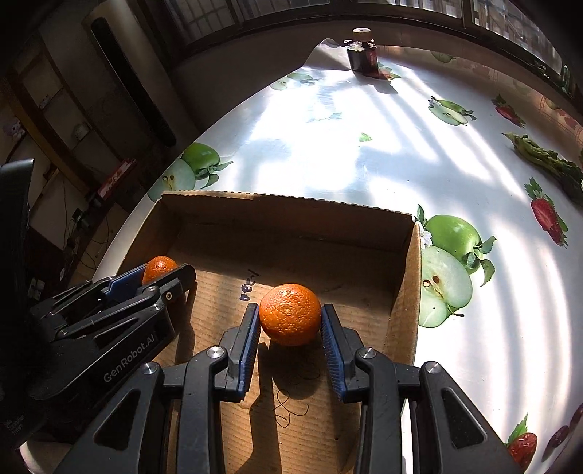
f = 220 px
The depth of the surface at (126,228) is 7 inches.
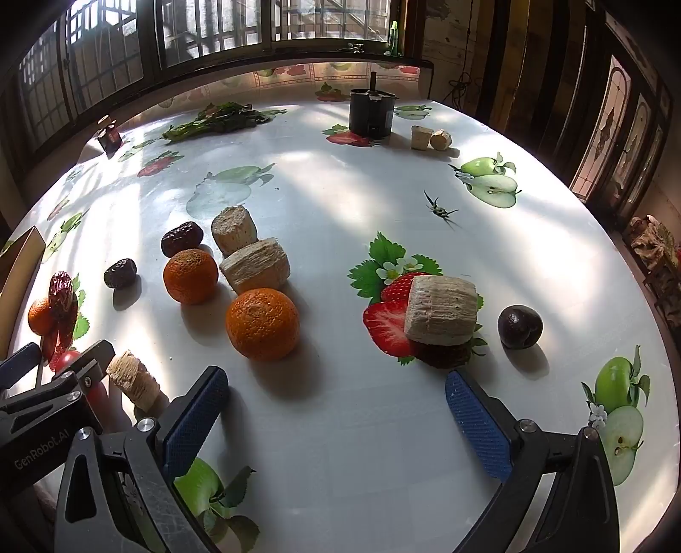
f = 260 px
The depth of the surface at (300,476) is 3 inches.
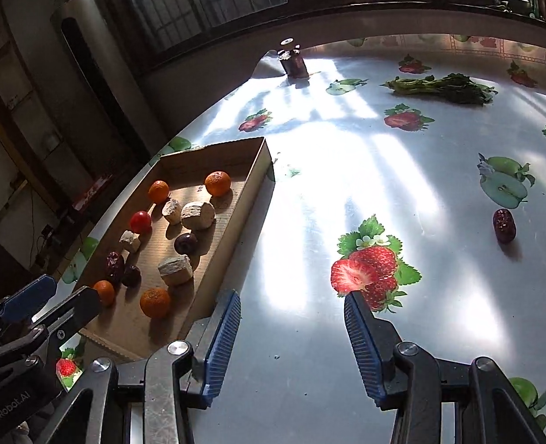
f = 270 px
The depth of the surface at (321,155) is 13 inches.
